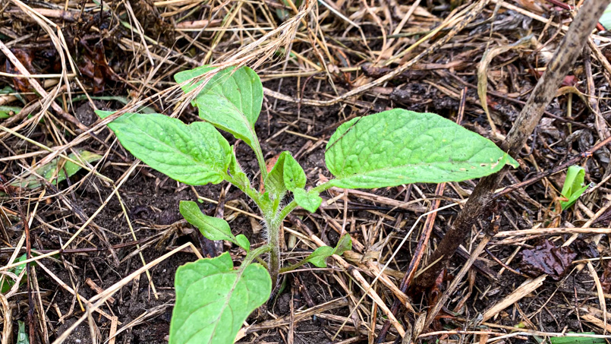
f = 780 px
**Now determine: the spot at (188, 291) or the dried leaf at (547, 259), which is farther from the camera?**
The farther one is the dried leaf at (547, 259).

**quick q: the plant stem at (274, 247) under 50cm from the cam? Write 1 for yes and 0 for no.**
1

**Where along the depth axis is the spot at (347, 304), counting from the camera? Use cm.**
Somewhere near 28.6cm.

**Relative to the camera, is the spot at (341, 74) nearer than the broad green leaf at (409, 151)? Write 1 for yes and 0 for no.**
0

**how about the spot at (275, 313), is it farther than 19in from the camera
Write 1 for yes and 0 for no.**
0

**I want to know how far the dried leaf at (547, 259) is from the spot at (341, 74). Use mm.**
Just about 119mm.

